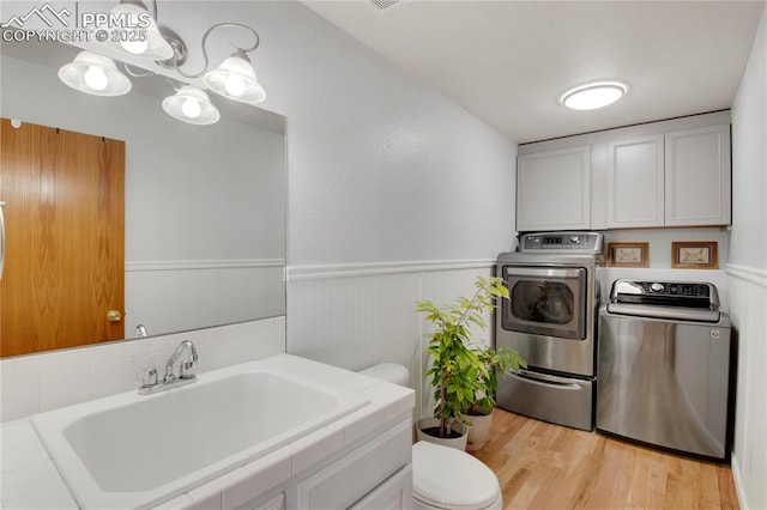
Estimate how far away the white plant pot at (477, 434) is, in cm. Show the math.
Edge pixels: (477, 414), (477, 451)
Physical span ≈ 23.5 cm
Apparent span = 451 - 414 = 37 px
Focal length ≈ 380 px
Distance = focal length × physical span / apparent span = 380 × 23.5 / 37 = 241.4 cm
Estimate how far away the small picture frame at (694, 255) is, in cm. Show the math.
Edge pixels: (671, 255), (718, 255)
Physical span ≈ 36.5 cm
Apparent span = 718 - 671 = 47 px
Distance = focal length × physical span / apparent span = 380 × 36.5 / 47 = 295.1 cm
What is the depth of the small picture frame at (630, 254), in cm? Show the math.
Edge pixels: (607, 255), (649, 255)
Physical span ≈ 36.0 cm
Apparent span = 649 - 607 = 42 px
Distance = focal length × physical span / apparent span = 380 × 36.0 / 42 = 325.7 cm
